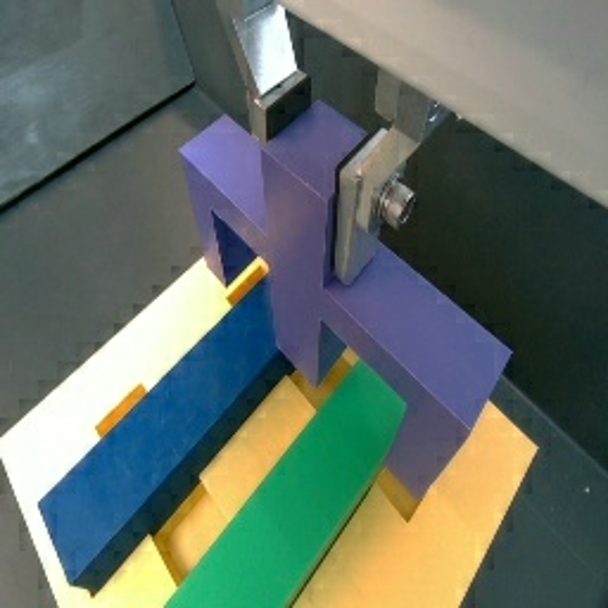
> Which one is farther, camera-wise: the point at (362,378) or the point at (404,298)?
The point at (362,378).
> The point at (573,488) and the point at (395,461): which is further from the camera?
The point at (573,488).
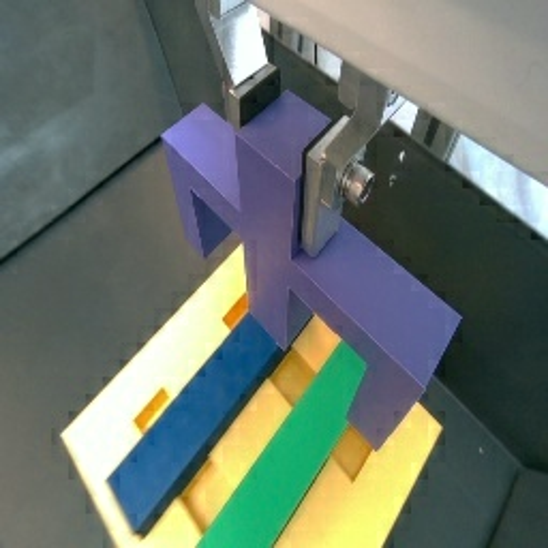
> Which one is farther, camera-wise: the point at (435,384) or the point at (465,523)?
The point at (435,384).
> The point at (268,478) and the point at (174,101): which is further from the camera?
The point at (174,101).
